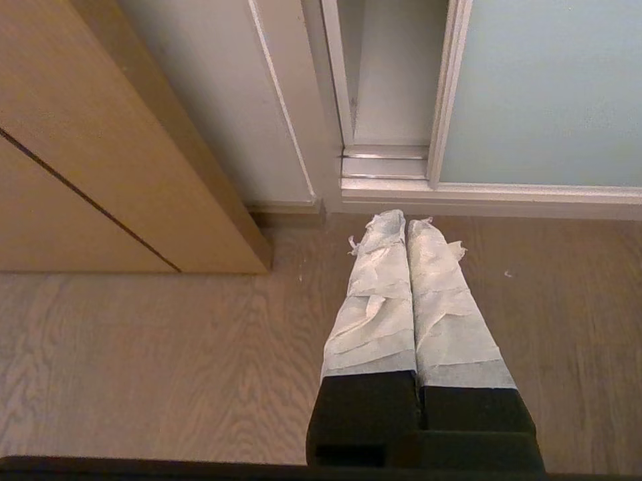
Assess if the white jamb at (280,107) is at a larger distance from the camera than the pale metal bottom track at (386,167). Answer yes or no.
no
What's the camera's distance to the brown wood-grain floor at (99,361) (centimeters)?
That's 76.1 centimetres.
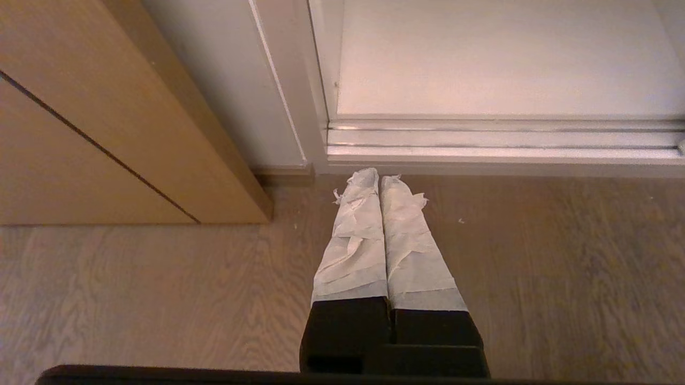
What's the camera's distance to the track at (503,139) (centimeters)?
That's 73.5 centimetres.
